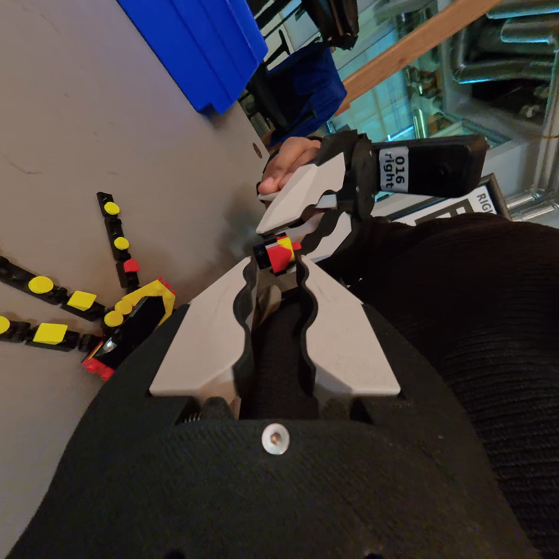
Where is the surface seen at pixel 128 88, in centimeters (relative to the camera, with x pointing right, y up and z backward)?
(-14.1, 17.7, -21.8)

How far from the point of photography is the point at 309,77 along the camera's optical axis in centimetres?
200.0

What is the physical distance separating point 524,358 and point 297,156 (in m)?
0.231

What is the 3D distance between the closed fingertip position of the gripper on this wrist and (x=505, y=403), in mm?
186

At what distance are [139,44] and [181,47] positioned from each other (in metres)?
0.044

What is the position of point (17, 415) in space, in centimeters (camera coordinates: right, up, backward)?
(-10.5, -5.5, -9.4)

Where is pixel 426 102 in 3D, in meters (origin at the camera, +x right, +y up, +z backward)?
(2.810, 3.376, -4.469)

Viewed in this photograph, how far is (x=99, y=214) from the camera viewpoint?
0.502 ft

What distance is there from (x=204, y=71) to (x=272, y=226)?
27.4cm

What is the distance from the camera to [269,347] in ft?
0.820

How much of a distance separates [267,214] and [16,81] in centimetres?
16.5

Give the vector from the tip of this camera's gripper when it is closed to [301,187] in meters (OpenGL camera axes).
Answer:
(0.015, 0.047, -0.003)

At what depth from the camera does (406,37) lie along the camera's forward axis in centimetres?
201.8

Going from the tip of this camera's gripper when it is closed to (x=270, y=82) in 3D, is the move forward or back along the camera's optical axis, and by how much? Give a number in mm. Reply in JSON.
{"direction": "forward", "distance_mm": 1884}

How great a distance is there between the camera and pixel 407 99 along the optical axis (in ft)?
16.112

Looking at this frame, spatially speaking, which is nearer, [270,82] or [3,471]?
[3,471]

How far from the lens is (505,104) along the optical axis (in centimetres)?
283.5

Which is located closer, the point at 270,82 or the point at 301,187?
the point at 301,187

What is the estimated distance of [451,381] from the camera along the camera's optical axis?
185 millimetres

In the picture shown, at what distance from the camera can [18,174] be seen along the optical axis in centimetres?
12.3

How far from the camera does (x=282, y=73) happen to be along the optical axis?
201.3cm

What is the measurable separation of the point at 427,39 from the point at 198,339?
3.109 metres

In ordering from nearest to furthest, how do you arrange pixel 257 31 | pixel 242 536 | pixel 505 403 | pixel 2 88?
pixel 242 536, pixel 2 88, pixel 505 403, pixel 257 31

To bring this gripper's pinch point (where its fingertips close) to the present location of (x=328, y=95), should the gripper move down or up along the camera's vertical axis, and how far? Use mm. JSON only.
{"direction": "up", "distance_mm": 1594}

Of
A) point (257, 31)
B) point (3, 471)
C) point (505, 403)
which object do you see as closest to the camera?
point (3, 471)

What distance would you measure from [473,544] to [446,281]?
0.841 feet

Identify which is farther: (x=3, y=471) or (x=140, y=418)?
(x=3, y=471)
